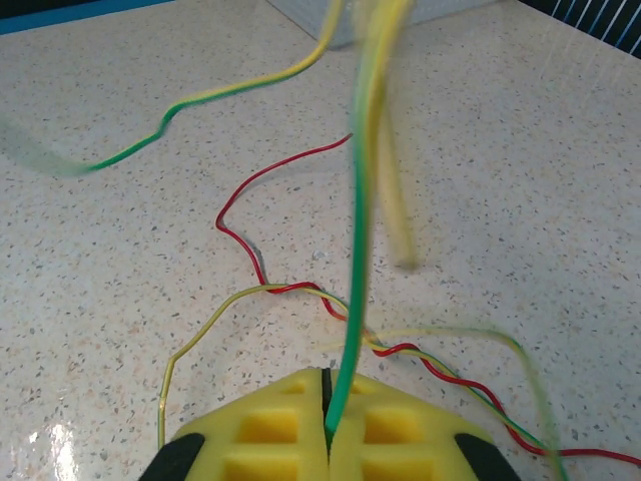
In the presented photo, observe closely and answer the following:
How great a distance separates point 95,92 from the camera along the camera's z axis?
1.231ft

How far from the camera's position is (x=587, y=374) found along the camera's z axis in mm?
208

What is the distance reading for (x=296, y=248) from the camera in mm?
260

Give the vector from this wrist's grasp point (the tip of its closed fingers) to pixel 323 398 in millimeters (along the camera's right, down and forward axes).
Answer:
(-1, -5, -17)

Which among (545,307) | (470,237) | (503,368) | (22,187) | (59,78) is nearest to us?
(503,368)

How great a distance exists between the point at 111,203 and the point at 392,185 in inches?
8.16

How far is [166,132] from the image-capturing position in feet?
1.101

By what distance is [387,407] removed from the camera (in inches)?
2.83

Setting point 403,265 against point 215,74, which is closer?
point 403,265

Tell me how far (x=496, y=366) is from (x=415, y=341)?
0.044 metres

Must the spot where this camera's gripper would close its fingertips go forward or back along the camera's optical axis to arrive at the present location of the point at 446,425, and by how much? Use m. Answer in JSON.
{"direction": "back", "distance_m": 0.028}

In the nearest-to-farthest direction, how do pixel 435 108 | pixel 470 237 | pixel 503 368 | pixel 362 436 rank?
pixel 362 436 < pixel 503 368 < pixel 470 237 < pixel 435 108

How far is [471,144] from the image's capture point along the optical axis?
0.324 meters

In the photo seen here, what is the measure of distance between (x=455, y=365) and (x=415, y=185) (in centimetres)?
13.8

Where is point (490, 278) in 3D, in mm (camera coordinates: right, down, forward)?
(106, 21, 245)

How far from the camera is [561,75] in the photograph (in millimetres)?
390

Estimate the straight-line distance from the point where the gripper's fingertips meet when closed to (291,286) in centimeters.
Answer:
13.9

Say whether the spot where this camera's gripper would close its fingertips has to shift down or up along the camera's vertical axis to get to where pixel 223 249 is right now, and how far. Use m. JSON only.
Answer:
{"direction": "up", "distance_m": 0.032}

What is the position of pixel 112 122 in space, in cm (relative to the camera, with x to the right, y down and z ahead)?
(-18.6, -10.8, 34.5)

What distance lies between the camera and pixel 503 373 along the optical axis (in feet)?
0.684

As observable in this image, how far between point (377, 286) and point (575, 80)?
320mm

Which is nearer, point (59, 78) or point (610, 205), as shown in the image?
point (610, 205)

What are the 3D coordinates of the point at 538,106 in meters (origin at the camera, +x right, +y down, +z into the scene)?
(0.199, -0.127, 0.357)

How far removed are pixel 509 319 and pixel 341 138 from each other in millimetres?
192

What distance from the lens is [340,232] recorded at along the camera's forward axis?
26.7 centimetres

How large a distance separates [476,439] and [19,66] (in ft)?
1.734
